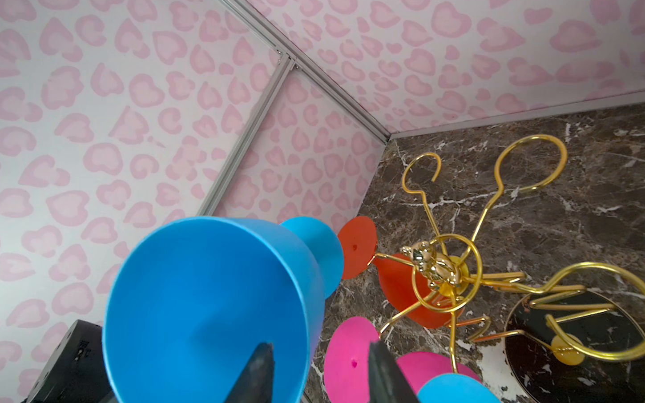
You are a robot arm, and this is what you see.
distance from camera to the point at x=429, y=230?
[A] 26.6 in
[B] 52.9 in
[A]
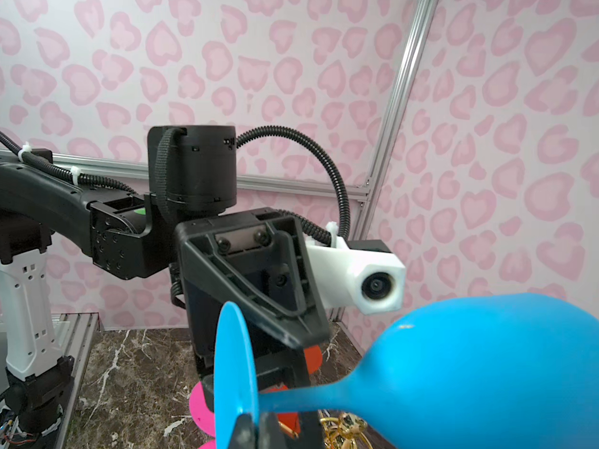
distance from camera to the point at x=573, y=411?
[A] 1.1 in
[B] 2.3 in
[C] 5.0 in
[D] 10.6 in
[C]
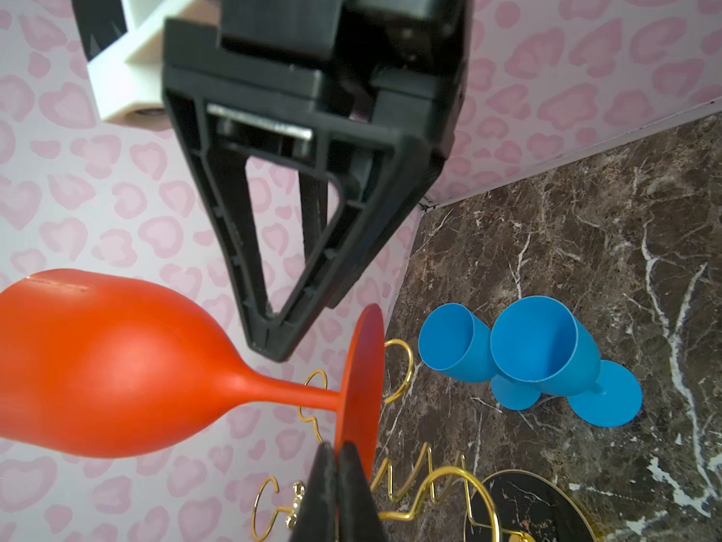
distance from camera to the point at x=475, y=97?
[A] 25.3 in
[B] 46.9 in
[A]
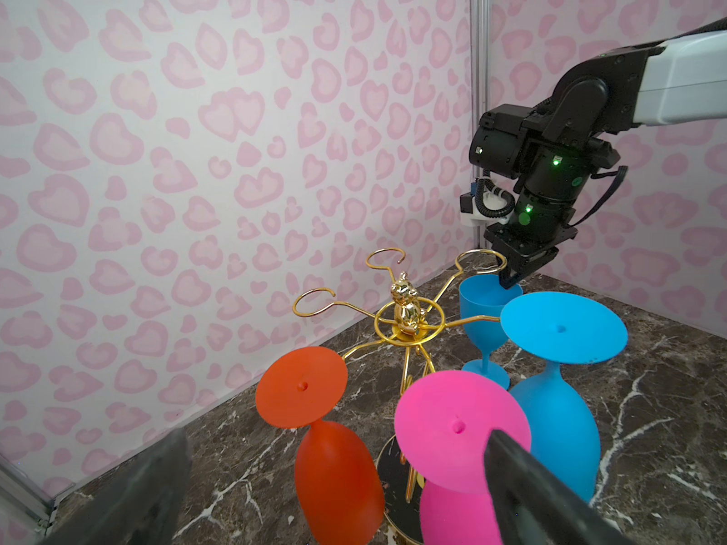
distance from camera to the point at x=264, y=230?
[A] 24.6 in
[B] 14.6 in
[A]
